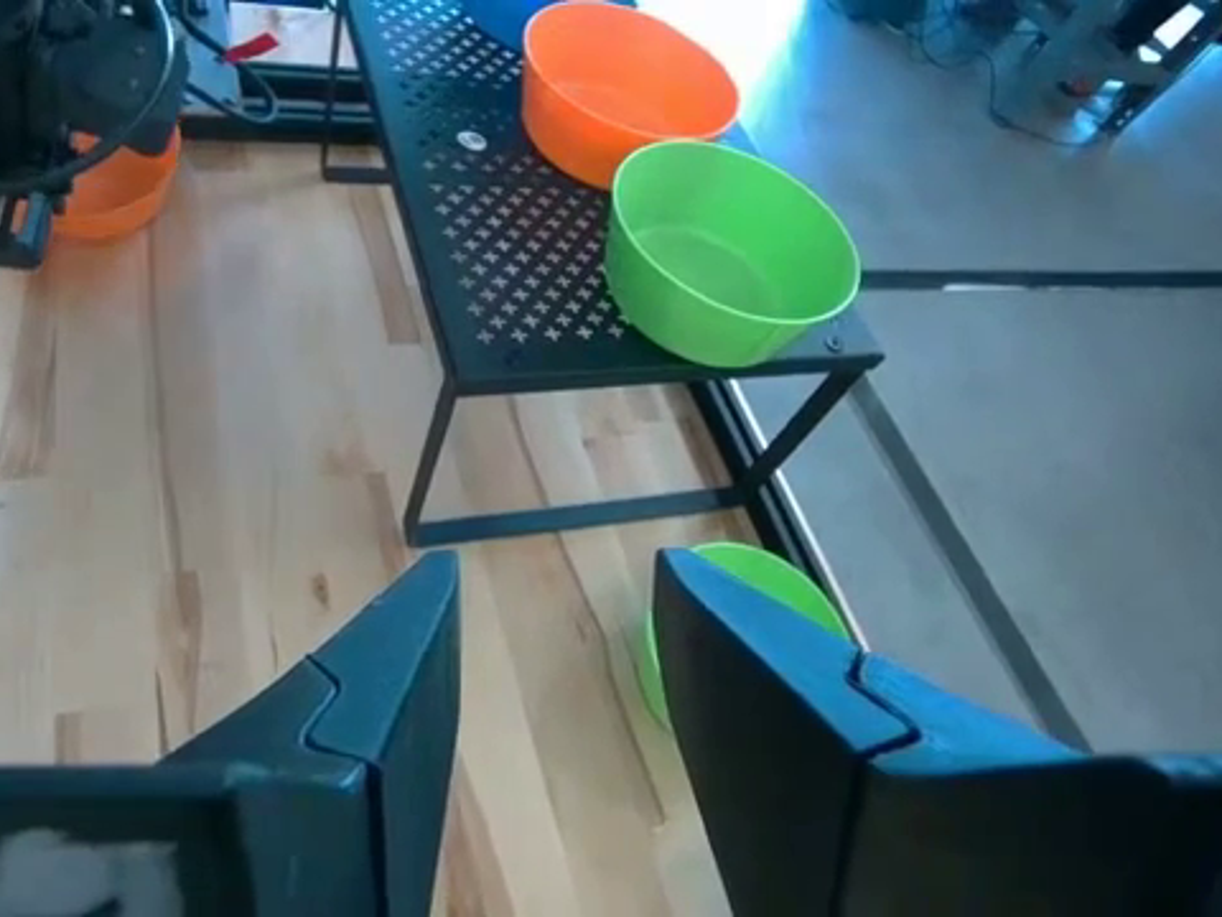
true width of the green bowl seen at x=731, y=253 (mm): 115
